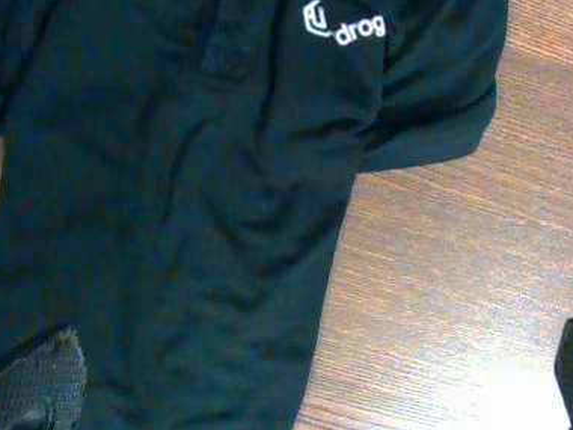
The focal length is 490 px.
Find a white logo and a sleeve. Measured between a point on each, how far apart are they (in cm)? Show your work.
White logo: pixel (371, 27), depth ≈ 28.0 cm
Sleeve: pixel (428, 127), depth ≈ 29.1 cm
Difference across the image ≈ 6.6 cm
Depth difference = 29.1 - 28.0 = 1.1 cm
Straight-line distance = sqrt(difference across the image^2 + depth difference^2) = sqrt(6.6^2 + 1.1^2) = 6.7 cm
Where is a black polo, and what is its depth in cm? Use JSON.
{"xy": [217, 53], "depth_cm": 27.9}
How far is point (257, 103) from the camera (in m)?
0.283
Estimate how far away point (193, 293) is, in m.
0.298
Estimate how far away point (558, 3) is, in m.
0.306
